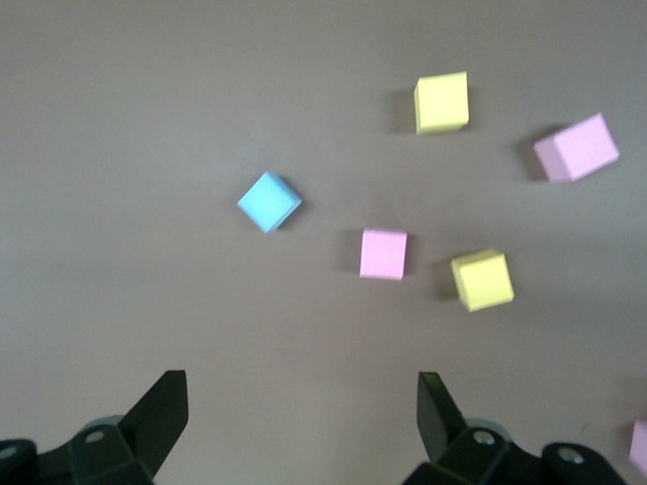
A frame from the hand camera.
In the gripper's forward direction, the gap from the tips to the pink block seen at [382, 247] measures 15.1 inches.
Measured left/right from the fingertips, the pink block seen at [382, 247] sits 3.4 inches to the right.
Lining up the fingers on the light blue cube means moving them 2.7 inches to the left and 3.6 inches up.
